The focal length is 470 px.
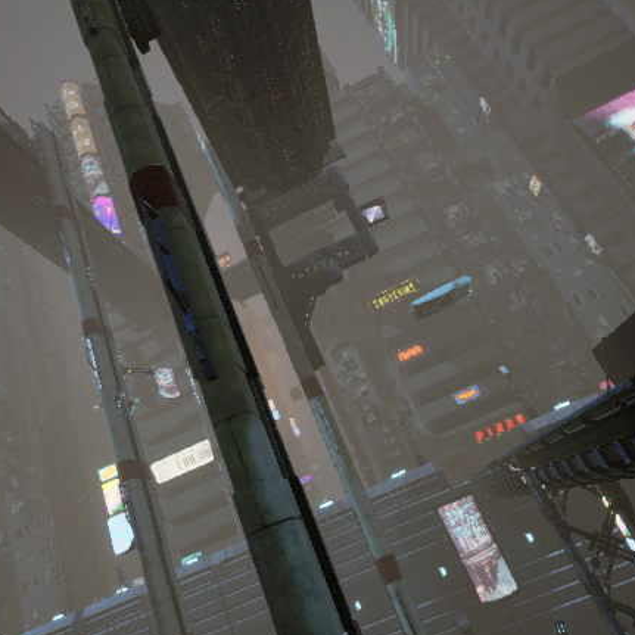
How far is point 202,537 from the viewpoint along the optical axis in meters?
44.4

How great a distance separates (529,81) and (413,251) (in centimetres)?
2491

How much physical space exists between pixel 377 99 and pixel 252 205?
39090 mm

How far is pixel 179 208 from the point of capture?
928cm

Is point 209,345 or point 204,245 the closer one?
point 209,345

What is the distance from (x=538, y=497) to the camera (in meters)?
19.4

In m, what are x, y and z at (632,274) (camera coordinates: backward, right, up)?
(-50.26, 31.53, 3.87)

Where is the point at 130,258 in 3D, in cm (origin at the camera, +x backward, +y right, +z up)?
(-4462, -1781, 534)

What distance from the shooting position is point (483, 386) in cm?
4382

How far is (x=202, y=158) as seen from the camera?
71.2 metres

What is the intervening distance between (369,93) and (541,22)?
19.5 meters

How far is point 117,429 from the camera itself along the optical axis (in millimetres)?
24269

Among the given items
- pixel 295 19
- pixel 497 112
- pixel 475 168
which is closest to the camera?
pixel 295 19

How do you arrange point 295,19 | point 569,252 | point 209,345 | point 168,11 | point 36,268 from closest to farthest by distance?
1. point 209,345
2. point 168,11
3. point 295,19
4. point 569,252
5. point 36,268

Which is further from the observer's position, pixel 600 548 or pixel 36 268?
pixel 36 268

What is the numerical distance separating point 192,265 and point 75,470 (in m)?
64.5

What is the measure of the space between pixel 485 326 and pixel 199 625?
35.5 m

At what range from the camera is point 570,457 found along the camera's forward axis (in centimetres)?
1488

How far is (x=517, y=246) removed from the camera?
171ft

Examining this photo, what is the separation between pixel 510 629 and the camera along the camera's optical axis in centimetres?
2812

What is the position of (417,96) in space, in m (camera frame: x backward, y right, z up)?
(-61.81, 11.91, 26.28)

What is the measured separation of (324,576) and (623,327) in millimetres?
17826

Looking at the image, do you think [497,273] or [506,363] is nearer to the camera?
[506,363]
